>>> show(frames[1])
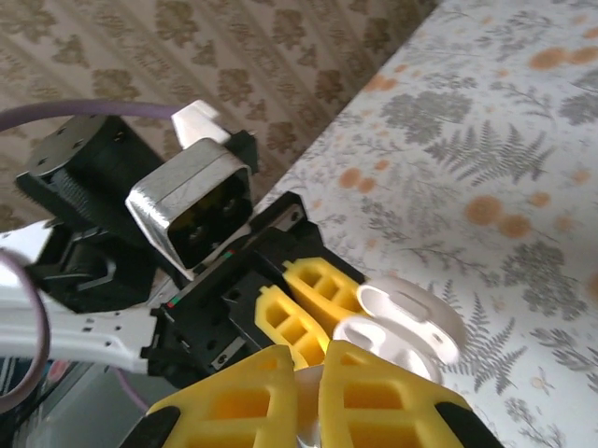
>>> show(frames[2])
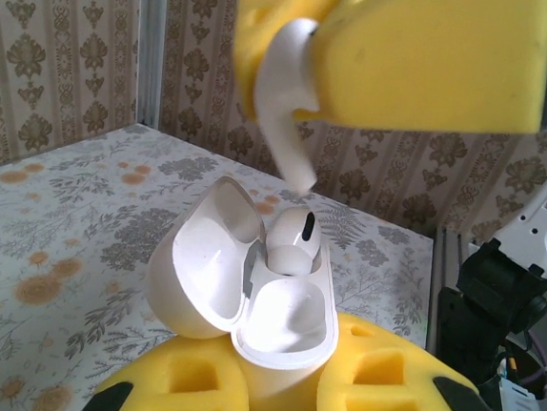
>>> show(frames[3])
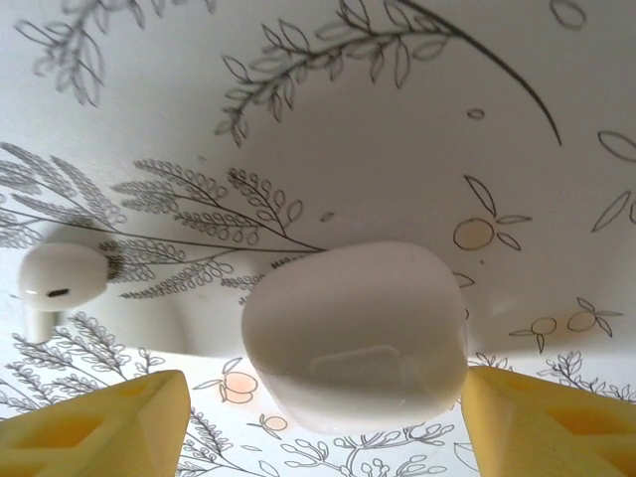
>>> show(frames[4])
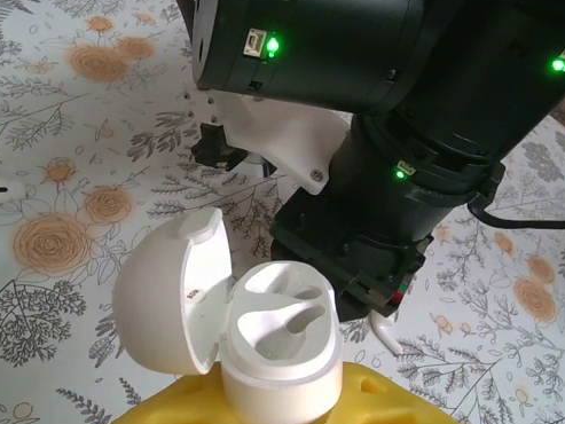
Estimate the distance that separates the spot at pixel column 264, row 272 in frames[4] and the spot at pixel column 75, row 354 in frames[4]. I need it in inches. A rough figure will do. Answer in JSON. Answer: {"answer_in": 7}
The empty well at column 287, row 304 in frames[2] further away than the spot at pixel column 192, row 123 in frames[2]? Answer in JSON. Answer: {"answer": false}
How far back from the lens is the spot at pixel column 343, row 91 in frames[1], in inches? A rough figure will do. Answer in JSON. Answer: {"answer_in": 30}
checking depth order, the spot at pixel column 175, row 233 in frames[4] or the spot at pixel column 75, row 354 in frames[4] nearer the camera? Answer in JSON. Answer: {"answer": "spot at pixel column 175, row 233 in frames[4]"}
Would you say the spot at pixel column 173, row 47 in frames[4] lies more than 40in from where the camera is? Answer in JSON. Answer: {"answer": false}
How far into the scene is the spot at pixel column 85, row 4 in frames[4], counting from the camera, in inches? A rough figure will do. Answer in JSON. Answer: {"answer_in": 16}
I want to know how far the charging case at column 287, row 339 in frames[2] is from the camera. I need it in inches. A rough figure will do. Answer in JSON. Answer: {"answer_in": 3}
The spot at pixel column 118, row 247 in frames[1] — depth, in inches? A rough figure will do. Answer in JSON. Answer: {"answer_in": 9}
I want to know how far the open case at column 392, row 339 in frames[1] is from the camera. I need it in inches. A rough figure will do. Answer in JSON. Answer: {"answer_in": 6}
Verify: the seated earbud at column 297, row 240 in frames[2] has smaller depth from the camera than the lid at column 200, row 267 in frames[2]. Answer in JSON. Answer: {"answer": false}
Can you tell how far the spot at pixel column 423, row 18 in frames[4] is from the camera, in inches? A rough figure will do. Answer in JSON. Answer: {"answer_in": 5}
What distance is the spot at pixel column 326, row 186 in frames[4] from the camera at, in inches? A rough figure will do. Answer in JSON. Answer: {"answer_in": 8}
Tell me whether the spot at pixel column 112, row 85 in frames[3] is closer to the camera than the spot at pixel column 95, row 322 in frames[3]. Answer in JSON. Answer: {"answer": true}
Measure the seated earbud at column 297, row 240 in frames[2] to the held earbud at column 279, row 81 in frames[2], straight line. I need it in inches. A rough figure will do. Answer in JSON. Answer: {"answer_in": 2}
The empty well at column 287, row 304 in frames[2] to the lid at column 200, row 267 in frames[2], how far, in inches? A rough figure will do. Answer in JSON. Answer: {"answer_in": 1}
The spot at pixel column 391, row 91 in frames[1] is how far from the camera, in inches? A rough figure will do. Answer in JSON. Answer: {"answer_in": 25}
